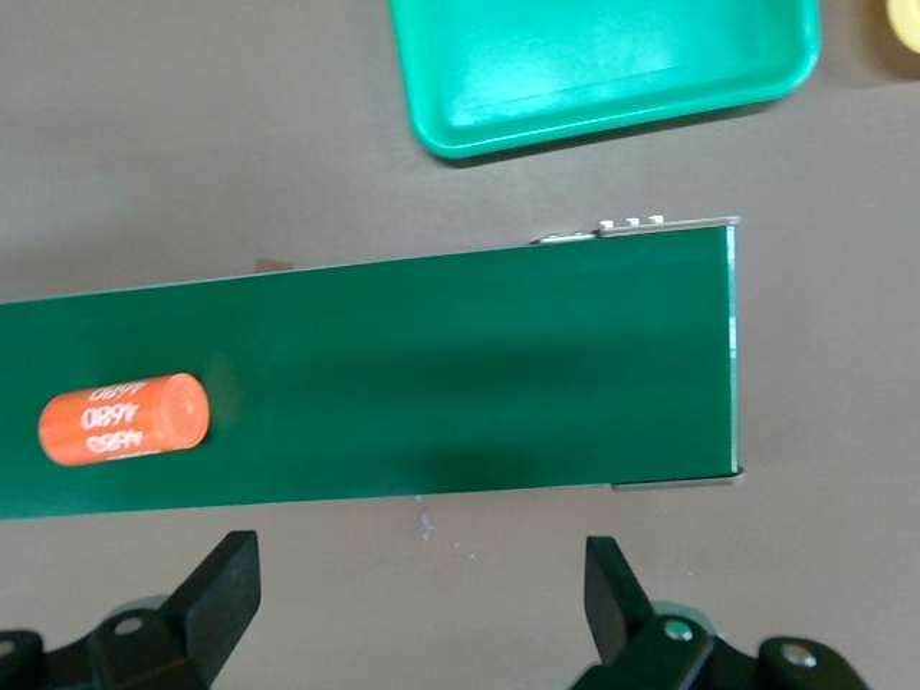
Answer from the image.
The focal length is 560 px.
> I need to line up with the orange cylinder near (x=151, y=416). How far sideways? Round it.
Left by 17 cm.
> Am I to the right of the green tray near (x=499, y=72), meaning I should slide left? Write 1 for yes and 0 for no.
0
> how far is the green tray near (x=499, y=72) off the gripper line vertically in the hand cam
Round it.
Up by 22 cm.
